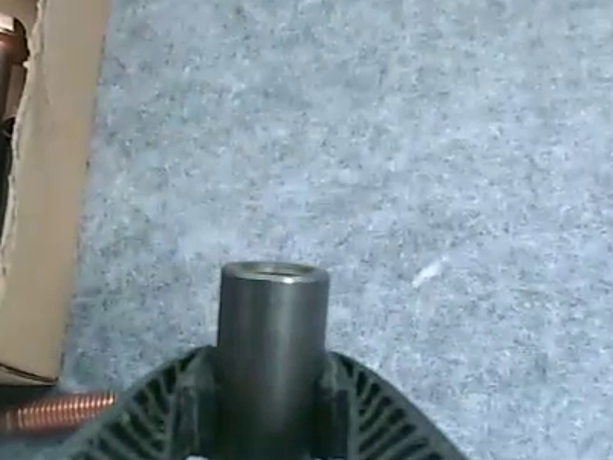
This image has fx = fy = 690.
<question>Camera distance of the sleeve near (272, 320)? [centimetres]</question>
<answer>That's 10.9 centimetres.</answer>
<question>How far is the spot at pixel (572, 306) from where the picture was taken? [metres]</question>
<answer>About 0.197 metres from the camera.</answer>
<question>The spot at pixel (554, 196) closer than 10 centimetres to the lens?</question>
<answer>no</answer>
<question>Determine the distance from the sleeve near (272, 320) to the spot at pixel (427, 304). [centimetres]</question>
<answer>My estimate is 9.9 centimetres.</answer>
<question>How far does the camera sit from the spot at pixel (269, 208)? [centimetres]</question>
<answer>It's roughly 21.1 centimetres from the lens.</answer>
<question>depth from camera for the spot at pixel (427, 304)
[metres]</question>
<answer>Close to 0.199 metres.</answer>
